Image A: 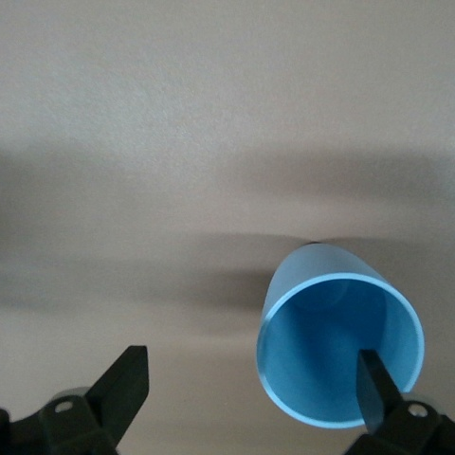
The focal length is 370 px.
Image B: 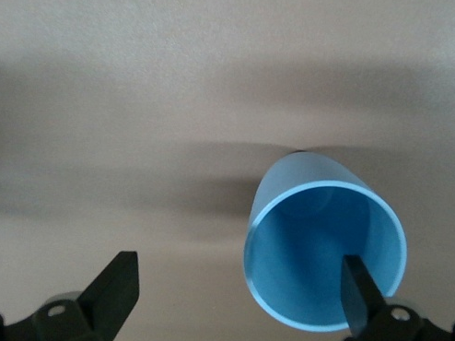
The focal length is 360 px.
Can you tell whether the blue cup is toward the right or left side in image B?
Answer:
right
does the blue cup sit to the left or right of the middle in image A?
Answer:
right
